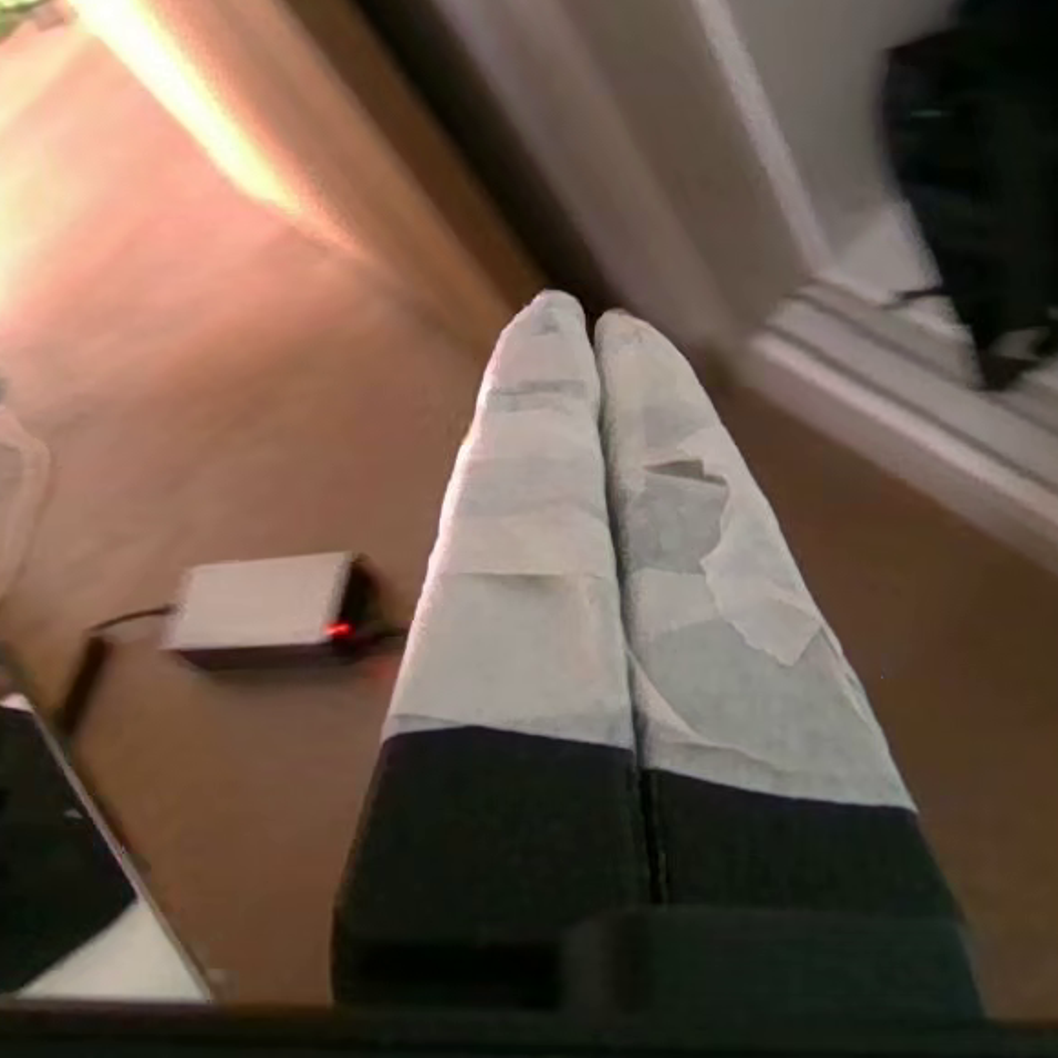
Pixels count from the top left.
Q1. Where would you grab the small grey power box @ (274, 613), its left or right side, to pull it in toward the middle of the image?
A1. right

Q2. If one arm comes in from the left edge of the photo and another from the right, which arm is farther from the small grey power box @ (274, 613), right or left?
A2. right

